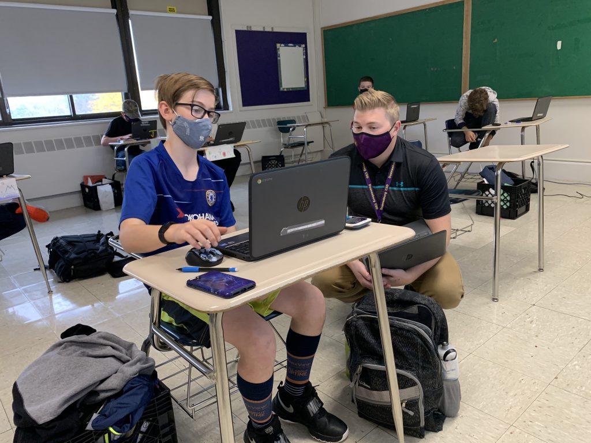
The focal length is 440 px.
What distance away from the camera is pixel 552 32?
489cm

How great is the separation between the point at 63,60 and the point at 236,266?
206 inches

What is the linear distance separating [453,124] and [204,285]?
485cm

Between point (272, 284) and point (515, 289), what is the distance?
1982mm

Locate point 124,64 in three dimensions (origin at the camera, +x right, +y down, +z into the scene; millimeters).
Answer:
(-2178, -2009, 5637)

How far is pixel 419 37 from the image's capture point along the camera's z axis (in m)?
6.11

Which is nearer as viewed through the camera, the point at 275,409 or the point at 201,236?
the point at 201,236

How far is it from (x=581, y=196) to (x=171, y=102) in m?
4.37

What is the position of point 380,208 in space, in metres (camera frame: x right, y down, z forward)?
(0.35, -0.05, 1.82)

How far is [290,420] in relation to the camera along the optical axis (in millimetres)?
1488

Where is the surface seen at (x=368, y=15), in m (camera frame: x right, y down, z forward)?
(1.10, -3.10, 6.65)

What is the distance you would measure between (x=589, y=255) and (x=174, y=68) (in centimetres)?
538

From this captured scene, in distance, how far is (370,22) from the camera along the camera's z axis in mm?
6645

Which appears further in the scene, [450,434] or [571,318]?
[571,318]

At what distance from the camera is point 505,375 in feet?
5.57

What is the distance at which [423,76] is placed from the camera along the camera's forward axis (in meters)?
6.18

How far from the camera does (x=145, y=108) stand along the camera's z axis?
19.6 feet

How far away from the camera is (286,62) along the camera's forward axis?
7.21 meters

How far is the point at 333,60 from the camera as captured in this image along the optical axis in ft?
24.2

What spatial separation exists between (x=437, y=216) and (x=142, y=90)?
203 inches

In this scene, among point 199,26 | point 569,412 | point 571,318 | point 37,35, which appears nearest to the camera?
point 569,412

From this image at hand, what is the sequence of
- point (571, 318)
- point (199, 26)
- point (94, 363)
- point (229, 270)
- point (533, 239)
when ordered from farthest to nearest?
point (199, 26)
point (533, 239)
point (571, 318)
point (94, 363)
point (229, 270)

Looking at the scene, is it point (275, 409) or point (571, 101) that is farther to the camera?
point (571, 101)
